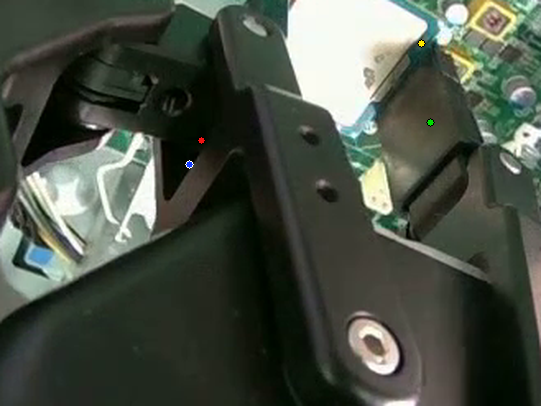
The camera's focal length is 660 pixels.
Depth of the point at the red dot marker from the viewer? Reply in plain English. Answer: It's about 114 mm away.
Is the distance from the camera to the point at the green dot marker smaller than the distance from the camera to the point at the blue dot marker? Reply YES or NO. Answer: NO
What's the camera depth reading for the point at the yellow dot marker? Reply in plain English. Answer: It's about 152 mm away.
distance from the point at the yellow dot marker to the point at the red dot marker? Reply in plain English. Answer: About 67 mm.
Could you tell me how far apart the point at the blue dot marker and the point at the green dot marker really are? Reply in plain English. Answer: Estimated: 56 mm.
